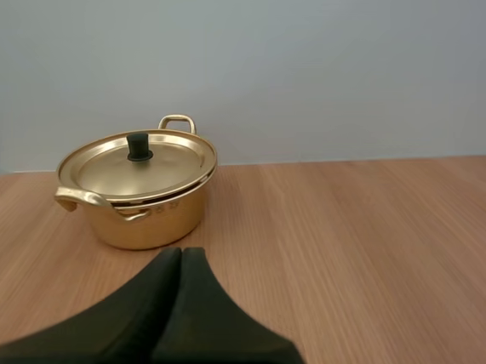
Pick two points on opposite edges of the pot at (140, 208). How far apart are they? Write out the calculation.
Actual size ≈ 13.6 cm
Opposite edges: (84, 209), (217, 162)
Apparent size = √((217 - 84)² + (209 - 162)²) = 141 px
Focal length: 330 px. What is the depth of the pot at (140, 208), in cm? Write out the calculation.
Distance from the camera = focal length · actual size / apparent size = 330 · 13.6 / 141 = 31.8 cm
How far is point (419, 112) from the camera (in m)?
0.468
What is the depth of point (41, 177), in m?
0.486
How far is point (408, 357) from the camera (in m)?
0.230
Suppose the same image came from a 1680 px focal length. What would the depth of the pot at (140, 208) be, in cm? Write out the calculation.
Distance from the camera = focal length · actual size / apparent size = 1680 · 13.6 / 141 = 162.0 cm
